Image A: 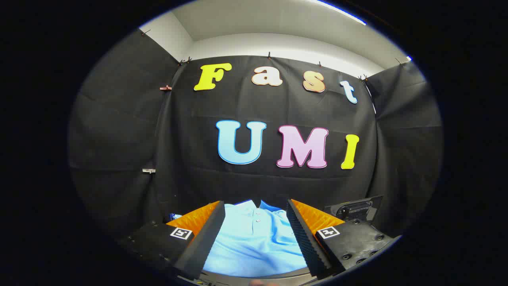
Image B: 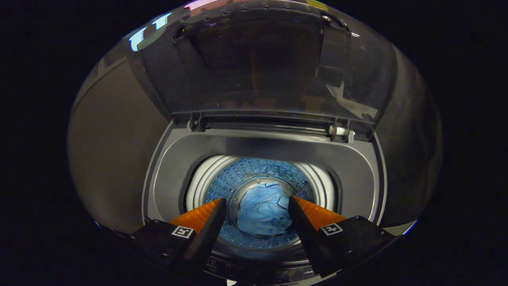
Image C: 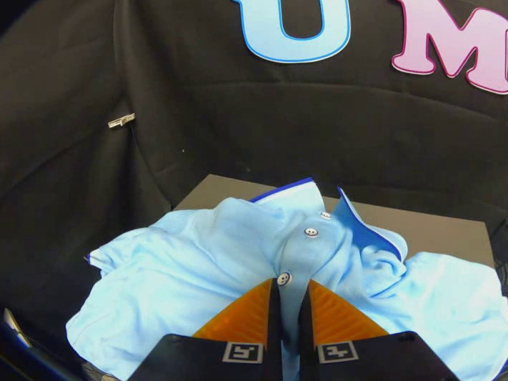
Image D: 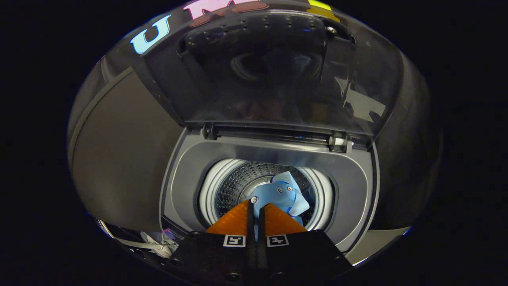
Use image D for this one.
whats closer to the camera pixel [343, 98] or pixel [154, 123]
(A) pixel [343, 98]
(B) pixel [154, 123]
(A)
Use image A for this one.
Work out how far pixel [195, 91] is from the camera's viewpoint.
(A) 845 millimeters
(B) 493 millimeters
(A)
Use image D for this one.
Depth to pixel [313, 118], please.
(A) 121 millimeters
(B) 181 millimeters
(B)
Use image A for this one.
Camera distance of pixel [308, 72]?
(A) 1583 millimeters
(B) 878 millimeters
(B)
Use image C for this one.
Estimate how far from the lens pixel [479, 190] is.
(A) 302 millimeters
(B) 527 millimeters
(B)
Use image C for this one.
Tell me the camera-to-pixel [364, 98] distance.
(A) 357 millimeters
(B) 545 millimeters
(B)
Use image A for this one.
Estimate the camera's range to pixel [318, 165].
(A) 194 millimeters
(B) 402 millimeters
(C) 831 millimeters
(C)
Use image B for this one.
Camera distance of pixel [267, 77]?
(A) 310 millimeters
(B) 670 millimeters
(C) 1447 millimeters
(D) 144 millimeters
(D)
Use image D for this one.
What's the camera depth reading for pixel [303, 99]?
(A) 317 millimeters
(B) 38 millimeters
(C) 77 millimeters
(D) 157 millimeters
(D)
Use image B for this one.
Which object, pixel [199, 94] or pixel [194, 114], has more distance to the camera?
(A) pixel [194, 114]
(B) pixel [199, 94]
(A)
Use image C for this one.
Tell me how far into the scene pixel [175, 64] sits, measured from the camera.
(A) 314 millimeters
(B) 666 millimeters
(B)
